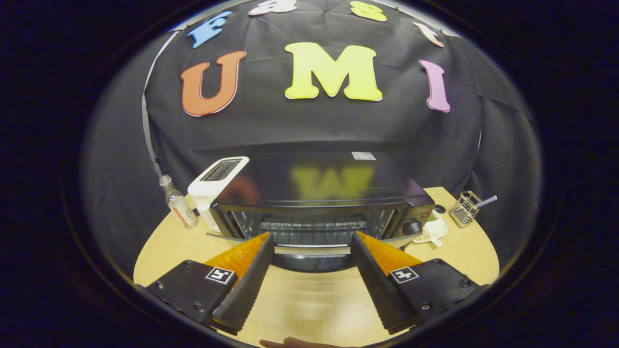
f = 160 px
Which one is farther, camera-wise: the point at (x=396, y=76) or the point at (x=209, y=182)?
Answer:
point at (x=396, y=76)
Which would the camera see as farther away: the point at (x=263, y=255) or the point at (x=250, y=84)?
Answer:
point at (x=250, y=84)
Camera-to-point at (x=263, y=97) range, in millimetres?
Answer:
463
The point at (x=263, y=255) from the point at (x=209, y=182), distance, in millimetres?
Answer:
288
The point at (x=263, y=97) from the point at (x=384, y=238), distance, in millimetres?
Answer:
585
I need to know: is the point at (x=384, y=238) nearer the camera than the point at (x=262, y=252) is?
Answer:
No
